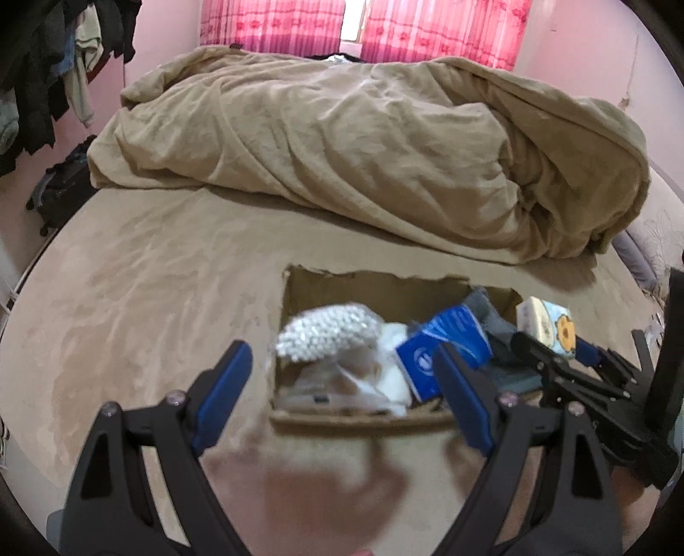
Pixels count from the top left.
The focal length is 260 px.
The photo places the point at 436,339 at a depth of 20 centimeters.
The distance from the camera to the point at 234,318 is 25 centimeters.
The camera sees the point at 228,361 at a depth of 10 centimeters.
In this image, the depth of the point at 357,190 is roughly 35 centimeters.
A straight line from the point at 357,190 to the point at 391,377 would be 25 centimeters long.
Comparing how far the point at 538,315 and the point at 391,377 are from the camera, the nearer is the point at 538,315.
Measured point to point, the point at 234,318 and the point at 512,314 are 31 centimeters apart.
